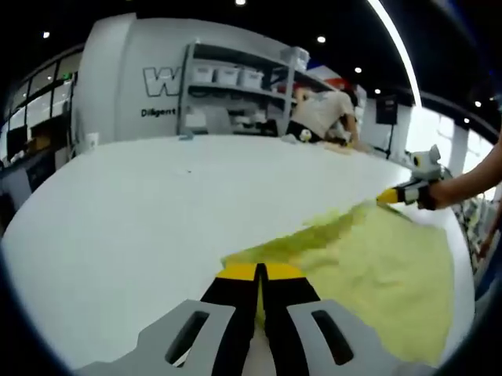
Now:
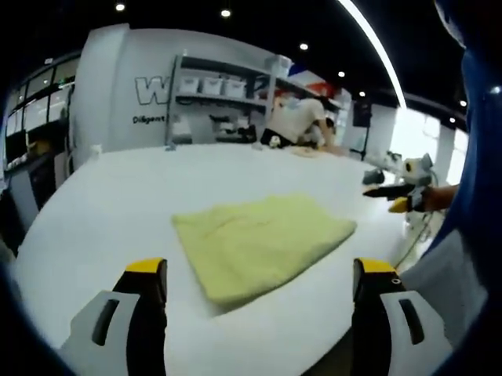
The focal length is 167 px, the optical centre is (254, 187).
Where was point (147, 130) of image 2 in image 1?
[157, 123]
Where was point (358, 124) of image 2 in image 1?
[382, 121]
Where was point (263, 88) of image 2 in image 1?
[281, 80]
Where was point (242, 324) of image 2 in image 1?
out of view
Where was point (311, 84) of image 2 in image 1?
[328, 79]
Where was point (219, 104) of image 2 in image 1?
[234, 97]
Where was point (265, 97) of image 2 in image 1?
[283, 90]
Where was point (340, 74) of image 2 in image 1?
[356, 69]
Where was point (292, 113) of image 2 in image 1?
[319, 105]
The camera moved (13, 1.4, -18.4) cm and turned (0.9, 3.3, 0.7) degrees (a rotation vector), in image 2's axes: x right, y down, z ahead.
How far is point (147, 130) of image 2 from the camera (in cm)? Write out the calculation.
Same point in image 1: (157, 123)
Lens distortion: too large to triangulate
Depth ≈ 212.6 cm
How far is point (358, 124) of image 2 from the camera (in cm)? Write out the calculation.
Same point in image 1: (382, 121)
Lens distortion: too large to triangulate
Depth ≈ 182.7 cm
